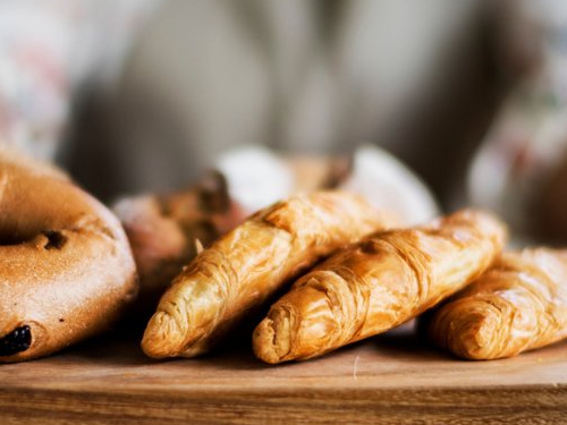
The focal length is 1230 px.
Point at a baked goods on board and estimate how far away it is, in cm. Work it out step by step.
Pixel: (378, 285)
Edge pixels: (253, 346), (502, 223)
Apparent size = sqrt((502 - 253)^2 + (346 - 223)^2) = 278 px
Actual size ≈ 10.5 cm
Distance = focal length * actual size / apparent size = 1230 * 10.5 / 278 = 46.5 cm
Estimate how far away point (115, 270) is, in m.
0.48
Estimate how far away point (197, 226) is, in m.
0.52
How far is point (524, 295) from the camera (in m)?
0.48
